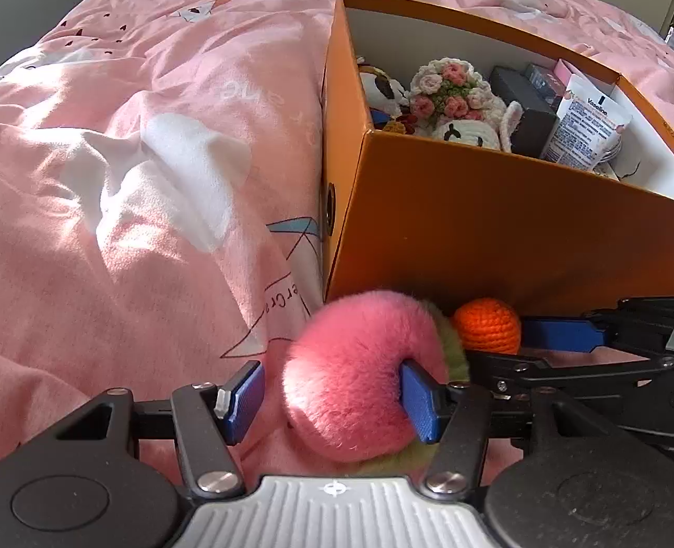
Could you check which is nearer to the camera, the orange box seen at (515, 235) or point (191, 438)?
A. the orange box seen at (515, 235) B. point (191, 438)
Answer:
B.
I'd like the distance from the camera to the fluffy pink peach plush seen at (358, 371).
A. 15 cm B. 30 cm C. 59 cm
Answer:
A.
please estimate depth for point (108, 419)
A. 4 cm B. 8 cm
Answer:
B.
